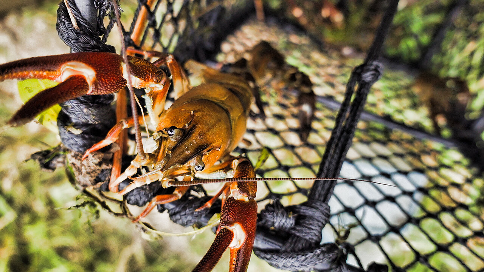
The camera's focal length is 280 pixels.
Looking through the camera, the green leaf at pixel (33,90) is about 101 mm away.
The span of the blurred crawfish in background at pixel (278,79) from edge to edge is 41 mm.
